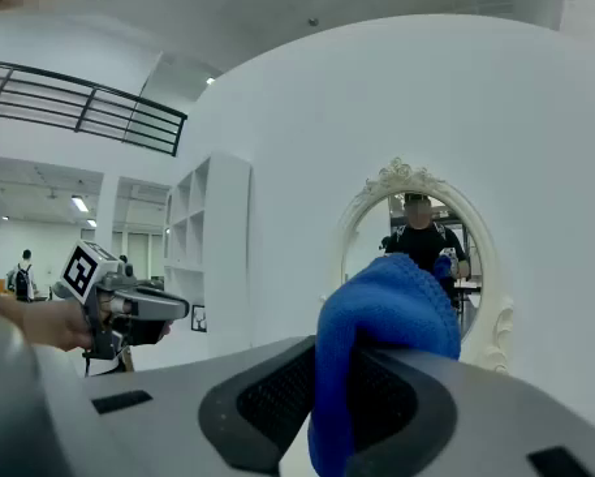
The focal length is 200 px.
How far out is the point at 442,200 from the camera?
46.3 centimetres

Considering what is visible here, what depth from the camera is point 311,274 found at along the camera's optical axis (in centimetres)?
81.1

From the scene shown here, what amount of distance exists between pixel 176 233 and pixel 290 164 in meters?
1.074

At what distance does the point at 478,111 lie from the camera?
15.56 inches

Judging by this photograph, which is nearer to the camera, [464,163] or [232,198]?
[464,163]

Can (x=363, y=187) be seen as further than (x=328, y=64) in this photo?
No

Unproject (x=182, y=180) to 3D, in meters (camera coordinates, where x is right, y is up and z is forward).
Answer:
(-0.872, 0.433, 1.392)

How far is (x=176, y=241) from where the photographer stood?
1.439m

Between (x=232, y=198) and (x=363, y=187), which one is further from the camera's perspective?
(x=232, y=198)

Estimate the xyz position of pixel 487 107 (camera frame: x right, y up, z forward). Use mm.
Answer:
(574, 425, 375)

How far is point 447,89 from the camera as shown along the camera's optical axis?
46.2 cm

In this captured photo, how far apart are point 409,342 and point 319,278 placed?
2.330 feet

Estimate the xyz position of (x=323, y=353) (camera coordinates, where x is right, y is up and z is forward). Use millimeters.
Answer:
(12, -58, 89)

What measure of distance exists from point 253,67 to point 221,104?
20.23 inches

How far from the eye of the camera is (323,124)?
2.728 ft

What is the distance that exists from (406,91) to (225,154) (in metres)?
0.973

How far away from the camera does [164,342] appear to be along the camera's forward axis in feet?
3.885

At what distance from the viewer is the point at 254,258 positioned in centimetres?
109.6

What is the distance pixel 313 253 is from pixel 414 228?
16.27 inches

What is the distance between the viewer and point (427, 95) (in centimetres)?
51.0

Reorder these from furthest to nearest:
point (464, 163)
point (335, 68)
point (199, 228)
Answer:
point (199, 228) > point (335, 68) > point (464, 163)

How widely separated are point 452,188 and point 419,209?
0.121 m

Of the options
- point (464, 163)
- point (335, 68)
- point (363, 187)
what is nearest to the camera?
point (464, 163)
